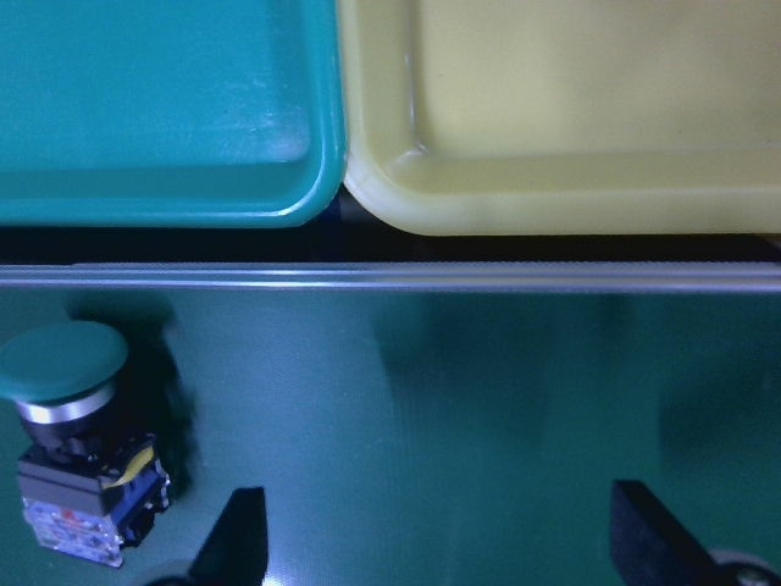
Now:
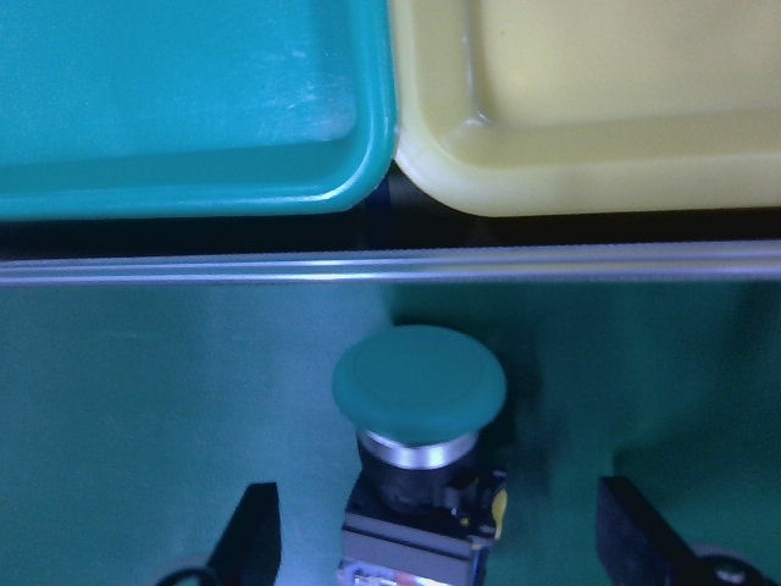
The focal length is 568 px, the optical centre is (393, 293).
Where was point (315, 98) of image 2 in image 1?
[274, 124]
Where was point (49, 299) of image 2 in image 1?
[20, 299]
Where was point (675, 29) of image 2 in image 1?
[584, 81]
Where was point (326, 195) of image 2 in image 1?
[282, 212]
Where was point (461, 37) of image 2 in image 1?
[404, 78]
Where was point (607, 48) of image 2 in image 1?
[527, 94]
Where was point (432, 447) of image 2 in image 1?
moved
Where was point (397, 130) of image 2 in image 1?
[345, 156]
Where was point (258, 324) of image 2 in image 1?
[217, 325]
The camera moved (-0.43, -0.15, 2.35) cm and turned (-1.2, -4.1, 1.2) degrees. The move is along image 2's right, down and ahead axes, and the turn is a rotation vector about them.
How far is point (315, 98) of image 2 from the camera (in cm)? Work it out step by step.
Same point in image 1: (274, 124)
Lens distortion: small
With the camera's turn undone = (274, 124) rotated by (1.2, 4.1, -1.2) degrees = (312, 115)
Parallax in y = 115 - 98 = 17 px
Pixels from centre = 115 - 293 = -178 px
Depth = (focal length * move down - pixels from centre * move ahead) / parallax = (568 * (-0.15) - (-178) * 2.35) / 17 = (-85.2 - (-418.3)) / 17 = 333.1 / 17 = 19.6 cm
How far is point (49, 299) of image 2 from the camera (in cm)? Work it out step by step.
Same point in image 1: (20, 299)
Lens distortion: small
With the camera's turn undone = (20, 299) rotated by (1.2, 4.1, -1.2) degrees = (76, 294)
Parallax in x = 76 - 49 = 27 px
Pixels from centre = 76 - 393 = -317 px
Depth = (focal length * move right - pixels from centre * move ahead) / parallax = (568 * (-0.43) - (-317) * 2.35) / 27 = (-244.24 - (-744.95)) / 27 = 500.71 / 27 = 18.5 cm
